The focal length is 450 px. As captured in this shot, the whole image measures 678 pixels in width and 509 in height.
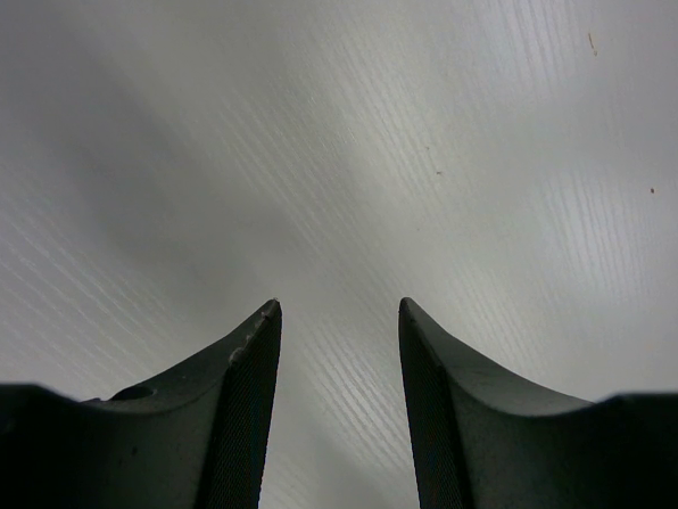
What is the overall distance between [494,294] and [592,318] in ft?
0.274

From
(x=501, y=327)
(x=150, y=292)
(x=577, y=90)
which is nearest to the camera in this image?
(x=150, y=292)

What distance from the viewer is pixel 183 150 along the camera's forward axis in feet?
0.506

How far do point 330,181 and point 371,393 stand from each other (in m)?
0.121

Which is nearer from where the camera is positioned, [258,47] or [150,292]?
[258,47]

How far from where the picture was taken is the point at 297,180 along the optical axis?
17.2cm

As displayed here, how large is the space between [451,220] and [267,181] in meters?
0.087

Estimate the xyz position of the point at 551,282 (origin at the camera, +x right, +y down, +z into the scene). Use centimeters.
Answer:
(11.7, 1.6, 24.4)

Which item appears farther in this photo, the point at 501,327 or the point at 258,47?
the point at 501,327

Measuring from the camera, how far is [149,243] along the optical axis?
16.4cm

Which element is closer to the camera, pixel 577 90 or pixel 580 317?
pixel 577 90

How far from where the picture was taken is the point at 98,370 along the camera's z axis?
180 mm

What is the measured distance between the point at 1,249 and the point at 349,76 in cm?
13.4

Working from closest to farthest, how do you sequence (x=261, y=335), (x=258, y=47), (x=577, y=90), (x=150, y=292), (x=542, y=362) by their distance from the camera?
(x=261, y=335)
(x=258, y=47)
(x=150, y=292)
(x=577, y=90)
(x=542, y=362)

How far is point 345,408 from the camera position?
23.6 cm

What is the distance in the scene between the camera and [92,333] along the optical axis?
0.566ft

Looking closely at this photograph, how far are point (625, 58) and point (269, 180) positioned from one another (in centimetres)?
16.8

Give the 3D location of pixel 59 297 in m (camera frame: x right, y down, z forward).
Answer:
(-0.102, 0.016, 0.163)

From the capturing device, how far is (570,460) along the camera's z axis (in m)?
0.043

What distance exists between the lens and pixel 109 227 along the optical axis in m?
0.157

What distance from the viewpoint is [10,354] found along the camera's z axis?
6.53 inches

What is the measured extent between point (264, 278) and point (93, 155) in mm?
77

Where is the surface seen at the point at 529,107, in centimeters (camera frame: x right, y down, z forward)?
(8.3, -6.4, 19.2)
